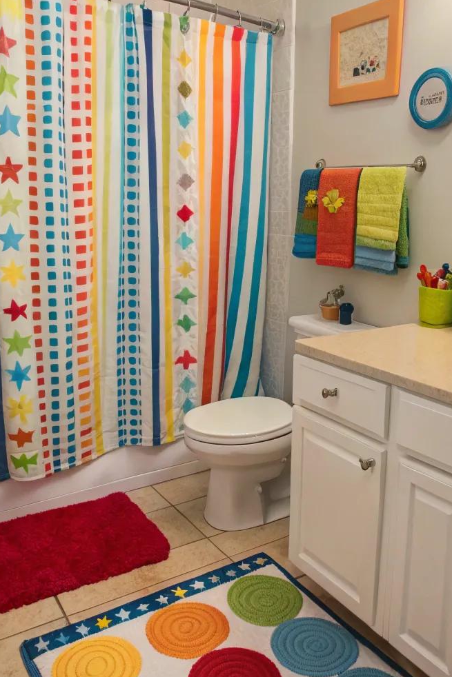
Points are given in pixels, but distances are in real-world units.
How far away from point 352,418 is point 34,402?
1.17m

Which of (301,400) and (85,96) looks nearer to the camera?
(301,400)

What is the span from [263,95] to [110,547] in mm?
1819

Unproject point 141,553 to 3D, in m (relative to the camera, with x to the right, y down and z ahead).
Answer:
(-0.28, 0.71, 2.08)

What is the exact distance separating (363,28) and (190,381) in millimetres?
1464

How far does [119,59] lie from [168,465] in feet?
5.24

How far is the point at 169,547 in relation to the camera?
7.00 ft

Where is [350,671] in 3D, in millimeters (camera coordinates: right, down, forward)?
(318, 846, 1591)

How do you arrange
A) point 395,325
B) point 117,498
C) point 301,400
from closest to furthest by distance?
1. point 301,400
2. point 395,325
3. point 117,498

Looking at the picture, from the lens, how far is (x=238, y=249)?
2.59m

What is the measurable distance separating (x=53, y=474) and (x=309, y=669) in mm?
1197

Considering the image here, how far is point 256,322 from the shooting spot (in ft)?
8.84

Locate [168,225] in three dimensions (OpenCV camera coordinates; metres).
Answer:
(-0.22, -0.44, 2.39)

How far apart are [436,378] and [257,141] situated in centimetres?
152

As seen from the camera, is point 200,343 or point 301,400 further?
point 200,343

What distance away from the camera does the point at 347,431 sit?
1.57m

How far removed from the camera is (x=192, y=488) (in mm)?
2558

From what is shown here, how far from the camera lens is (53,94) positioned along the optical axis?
2013 mm

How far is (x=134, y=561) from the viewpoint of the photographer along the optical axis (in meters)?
2.05

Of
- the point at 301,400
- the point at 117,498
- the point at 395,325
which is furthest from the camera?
the point at 117,498

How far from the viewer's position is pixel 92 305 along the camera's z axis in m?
2.30

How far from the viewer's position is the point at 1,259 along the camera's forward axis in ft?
6.70
